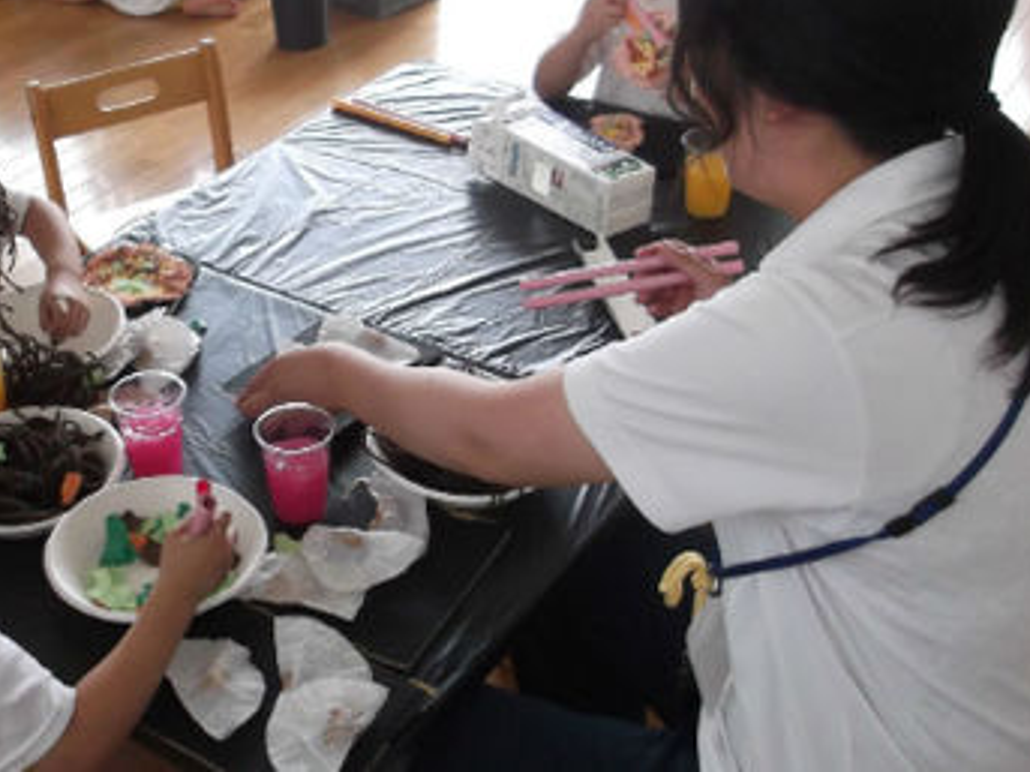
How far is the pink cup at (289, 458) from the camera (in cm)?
120.1
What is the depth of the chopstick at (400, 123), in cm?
201.7
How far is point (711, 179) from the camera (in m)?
1.68
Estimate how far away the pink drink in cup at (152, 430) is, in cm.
127.7
